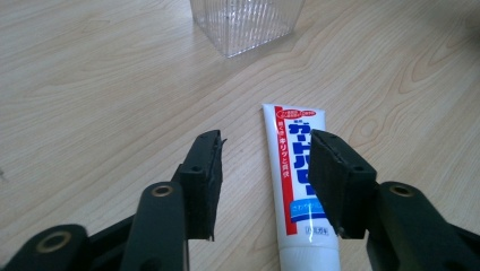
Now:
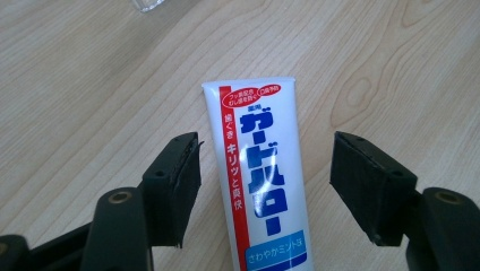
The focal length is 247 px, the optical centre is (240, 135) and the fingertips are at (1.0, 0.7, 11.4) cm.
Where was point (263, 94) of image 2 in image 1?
[304, 114]
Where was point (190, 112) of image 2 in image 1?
[250, 120]
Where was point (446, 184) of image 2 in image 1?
[437, 201]
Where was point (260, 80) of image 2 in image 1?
[302, 108]
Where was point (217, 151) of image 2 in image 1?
[271, 142]
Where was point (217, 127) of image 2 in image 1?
[272, 127]
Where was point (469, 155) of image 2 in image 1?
[453, 183]
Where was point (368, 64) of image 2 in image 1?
[376, 112]
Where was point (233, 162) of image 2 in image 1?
[284, 148]
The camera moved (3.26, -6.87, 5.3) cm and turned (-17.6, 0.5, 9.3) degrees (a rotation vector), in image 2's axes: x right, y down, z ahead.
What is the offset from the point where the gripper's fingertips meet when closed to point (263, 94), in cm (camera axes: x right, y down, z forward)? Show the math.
Match in image 1: (304, 114)
Lens distortion: small
Corrected for the turn = (304, 114) rotated by (17.6, -0.5, -9.3) degrees = (296, 22)
Parallax in y = 22 − 94 = -72 px
Pixels from centre = 22 − 135 = -113 px
Depth = (focal length × move down − pixels from centre × move ahead) ÷ parallax = (247 × (-6.87) − (-113) × 5.3) ÷ (-72) = (-1696.89 − (-598.9)) ÷ (-72) = -1097.99 ÷ (-72) = 15.2 cm
Right of the camera = (x − centre x) × depth ÷ focal length = (263 − 240) × 15.2 ÷ 247 = 1.4 cm
Down from the camera = (y − centre y) × depth ÷ focal length = (94 − 135) × 15.2 ÷ 247 = -2.5 cm
From the fingertips = (right, down, depth) − fingertips = (1.4, -2.5, 15.2) − (1.0, 0.7, 11.4) = (0.4, -3.2, 3.8) cm
Between the fingers? no
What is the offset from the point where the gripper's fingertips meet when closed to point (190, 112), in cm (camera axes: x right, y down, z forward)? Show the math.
Match in image 1: (250, 120)
Lens distortion: small
Corrected for the turn = (250, 120) rotated by (17.6, -0.5, -9.3) degrees = (239, 39)
Parallax in y = 39 − 112 = -73 px
Pixels from centre = 39 − 135 = -96 px
Depth = (focal length × move down − pixels from centre × move ahead) ÷ parallax = (247 × (-6.87) − (-96) × 5.3) ÷ (-73) = (-1696.89 − (-508.8)) ÷ (-73) = -1188.09 ÷ (-73) = 16.3 cm
Right of the camera = (x − centre x) × depth ÷ focal length = (190 − 240) × 16.3 ÷ 247 = -3.3 cm
Down from the camera = (y − centre y) × depth ÷ focal length = (112 − 135) × 16.3 ÷ 247 = -1.5 cm
From the fingertips = (right, down, depth) − fingertips = (-3.3, -1.5, 16.3) − (1.0, 0.7, 11.4) = (-4.3, -2.2, 4.9) cm
Between the fingers? no
